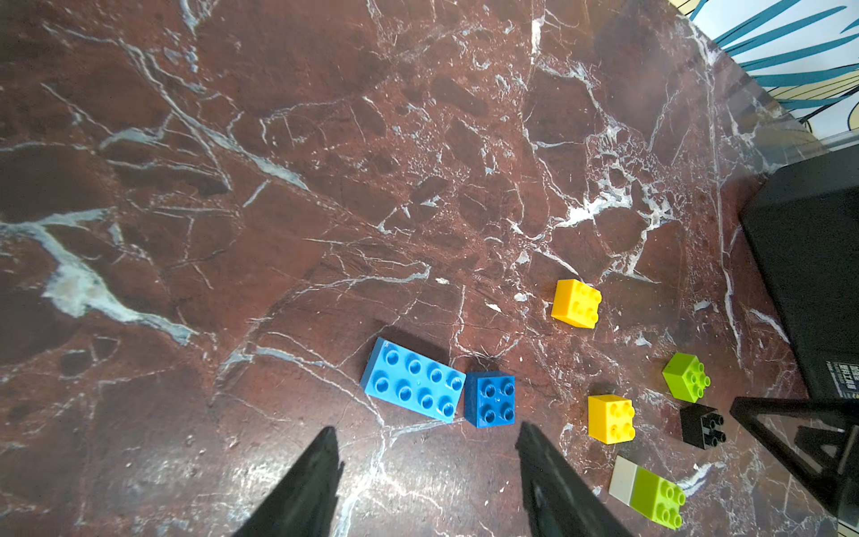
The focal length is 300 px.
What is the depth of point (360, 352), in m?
0.201
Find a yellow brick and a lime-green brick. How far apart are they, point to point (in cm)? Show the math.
Yellow brick: at (610, 409), depth ~ 25.7 cm
Lime-green brick: at (684, 375), depth ~ 29.9 cm
Offset across the image ~ 10.1 cm
Depth offset = 29.9 - 25.7 = 4.2 cm
Total distance = sqrt(offset across the image**2 + depth offset**2) = sqrt(10.1**2 + 4.2**2) = 10.9 cm
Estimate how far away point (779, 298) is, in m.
0.403
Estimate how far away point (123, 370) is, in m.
0.155
